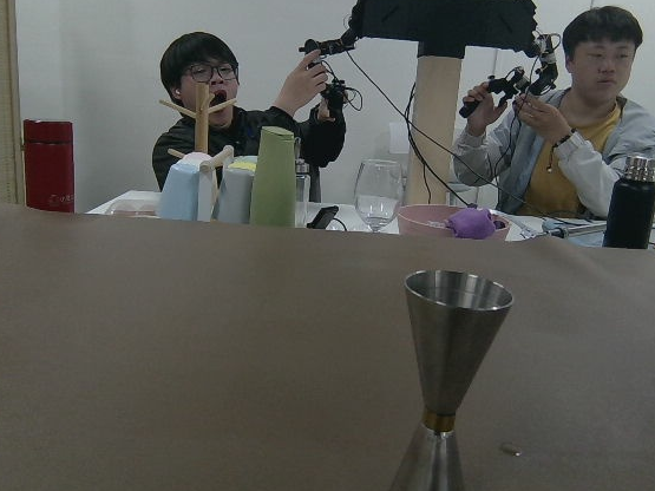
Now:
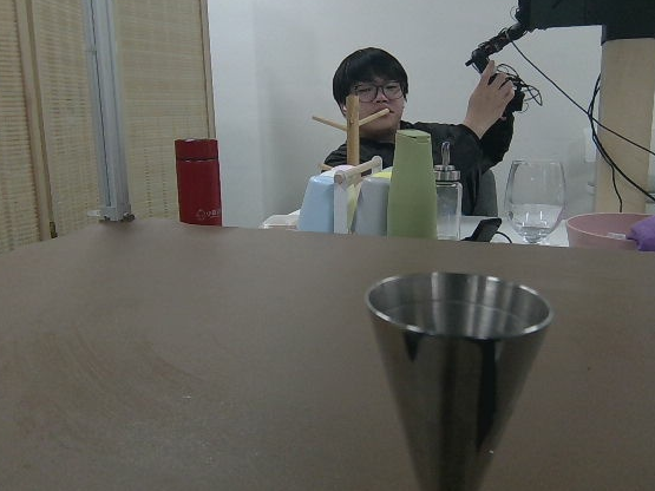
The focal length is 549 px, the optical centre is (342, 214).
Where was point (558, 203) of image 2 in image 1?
[396, 197]
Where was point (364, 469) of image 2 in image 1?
[325, 415]
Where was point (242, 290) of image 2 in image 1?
[144, 280]
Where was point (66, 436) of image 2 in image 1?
[54, 421]
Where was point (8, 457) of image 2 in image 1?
[8, 445]
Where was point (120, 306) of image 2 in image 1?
[23, 299]
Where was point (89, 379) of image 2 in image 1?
[40, 371]
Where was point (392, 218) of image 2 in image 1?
[256, 208]
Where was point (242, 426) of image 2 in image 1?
[213, 396]
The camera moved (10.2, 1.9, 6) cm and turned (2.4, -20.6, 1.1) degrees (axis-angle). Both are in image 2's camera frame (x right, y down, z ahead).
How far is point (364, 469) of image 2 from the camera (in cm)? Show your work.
Same point in image 1: (325, 415)
Lens distortion: small
With the camera's turn undone = (325, 415) rotated by (-2.4, 20.6, -1.1) degrees = (535, 453)
Shift in x = 535 - 364 = 171 px
Pixels from centre = 535 - 342 = 193 px
Depth = (focal length * move right - pixels from centre * move ahead) / shift = (549 * 10.2 - 193 * 6) / 171 = (5599.8 - 1158) / 171 = 4441.8 / 171 = 26.0 cm
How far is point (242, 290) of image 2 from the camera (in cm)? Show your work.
Same point in image 1: (144, 280)
Lens distortion: small
With the camera's turn undone = (144, 280) rotated by (-2.4, 20.6, -1.1) degrees = (350, 301)
Shift in x = 350 - 242 = 108 px
Pixels from centre = 350 - 342 = 8 px
Depth = (focal length * move right - pixels from centre * move ahead) / shift = (549 * 10.2 - 8 * 6) / 108 = (5599.8 - 48) / 108 = 5551.8 / 108 = 51.4 cm
